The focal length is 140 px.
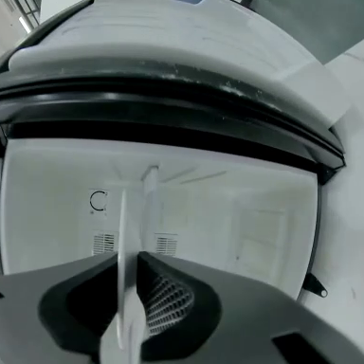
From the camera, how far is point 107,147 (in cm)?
11.0

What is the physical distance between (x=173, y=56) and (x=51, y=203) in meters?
0.238

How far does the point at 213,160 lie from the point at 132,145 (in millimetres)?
78

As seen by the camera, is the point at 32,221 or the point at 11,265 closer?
the point at 11,265

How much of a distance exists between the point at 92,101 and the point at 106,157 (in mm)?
63

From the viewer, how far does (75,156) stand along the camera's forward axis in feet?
0.369

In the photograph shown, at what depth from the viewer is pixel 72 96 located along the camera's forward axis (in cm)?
6.3

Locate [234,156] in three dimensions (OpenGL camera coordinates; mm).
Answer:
(55, 25, -152)

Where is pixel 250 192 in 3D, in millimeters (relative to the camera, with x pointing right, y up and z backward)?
(173, -24, -366)

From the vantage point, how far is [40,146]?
0.288 feet

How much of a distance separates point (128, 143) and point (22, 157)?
118 millimetres

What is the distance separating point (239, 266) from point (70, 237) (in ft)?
1.400

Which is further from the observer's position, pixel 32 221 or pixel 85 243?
pixel 85 243

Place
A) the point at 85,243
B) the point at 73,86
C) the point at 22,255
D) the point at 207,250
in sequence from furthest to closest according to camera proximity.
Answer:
the point at 207,250 > the point at 85,243 > the point at 22,255 > the point at 73,86

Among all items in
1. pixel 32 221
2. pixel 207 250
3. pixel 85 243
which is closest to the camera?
pixel 32 221

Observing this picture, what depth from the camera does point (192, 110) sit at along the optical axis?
0.313 ft

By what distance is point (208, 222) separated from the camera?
380mm

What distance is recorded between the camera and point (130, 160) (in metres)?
0.136

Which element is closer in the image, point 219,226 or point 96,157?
point 96,157

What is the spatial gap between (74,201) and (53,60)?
270 millimetres

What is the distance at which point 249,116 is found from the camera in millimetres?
107

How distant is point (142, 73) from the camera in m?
0.073

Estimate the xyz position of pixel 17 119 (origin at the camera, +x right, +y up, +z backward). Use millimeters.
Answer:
(-123, 53, -58)
